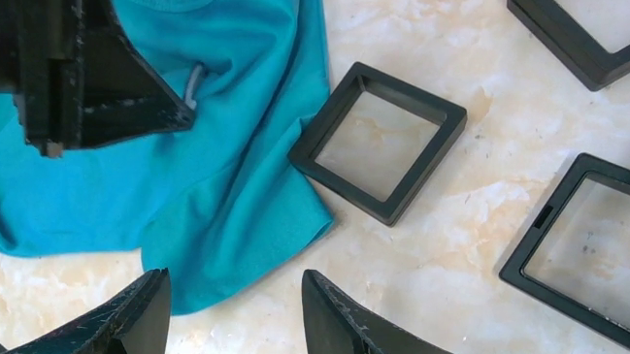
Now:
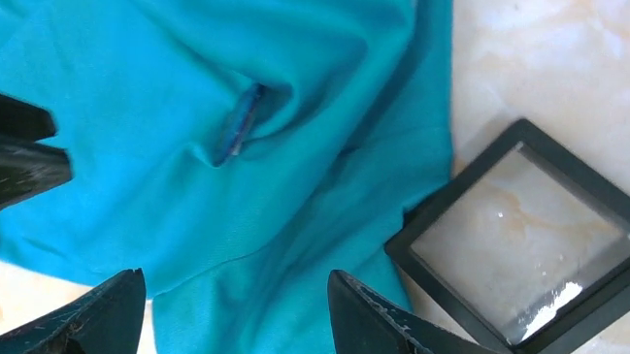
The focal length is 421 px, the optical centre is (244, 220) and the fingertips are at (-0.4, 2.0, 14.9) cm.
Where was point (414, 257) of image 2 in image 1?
[319, 167]
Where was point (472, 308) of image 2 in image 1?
[360, 191]
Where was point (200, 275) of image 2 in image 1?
[178, 196]
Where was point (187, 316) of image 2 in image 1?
[167, 225]
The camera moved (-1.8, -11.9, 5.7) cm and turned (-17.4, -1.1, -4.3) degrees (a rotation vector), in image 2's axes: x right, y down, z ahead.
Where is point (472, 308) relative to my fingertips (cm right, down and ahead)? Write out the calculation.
Same point in image 1: (360, 191)
Lens distortion: small
Corrected for the turn = (360, 191) rotated by (17.4, 1.1, 4.3) degrees = (384, 65)
Disparity in y = 65 - 308 = -243 px
Pixels from centre = 65 - 220 = -155 px
Depth = (focal length * move down - pixels from centre * move ahead) / disparity = (421 * (-11.9) - (-155) * 5.7) / (-243) = (-5009.9 - (-883.5)) / (-243) = -4126.4 / (-243) = 17.0 cm
Right of the camera = (x - centre x) * depth / focal length = (472 - 244) * 17.0 / 421 = 9.2 cm
Down from the camera = (y - centre y) * depth / focal length = (308 - 220) * 17.0 / 421 = 3.6 cm
From the fingertips = (right, down, depth) - fingertips = (9.2, 3.6, 17.0) - (-0.4, 2.0, 14.9) = (9.6, 1.6, 2.1) cm
Is that point where the fingertips would close? no
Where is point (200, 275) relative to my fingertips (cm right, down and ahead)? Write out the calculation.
Same point in image 1: (178, 196)
Lens distortion: small
Corrected for the turn = (178, 196) rotated by (17.4, 1.1, 4.3) degrees = (189, 57)
Disparity in y = 57 - 275 = -218 px
Pixels from centre = 57 - 220 = -163 px
Depth = (focal length * move down - pixels from centre * move ahead) / disparity = (421 * (-11.9) - (-163) * 5.7) / (-218) = (-5009.9 - (-929.1)) / (-218) = -4080.8 / (-218) = 18.7 cm
Right of the camera = (x - centre x) * depth / focal length = (200 - 244) * 18.7 / 421 = -2.0 cm
Down from the camera = (y - centre y) * depth / focal length = (275 - 220) * 18.7 / 421 = 2.4 cm
From the fingertips = (right, down, depth) - fingertips = (-2.0, 2.4, 18.7) - (-0.4, 2.0, 14.9) = (-1.6, 0.4, 3.8) cm
Is that point where the fingertips would close? no
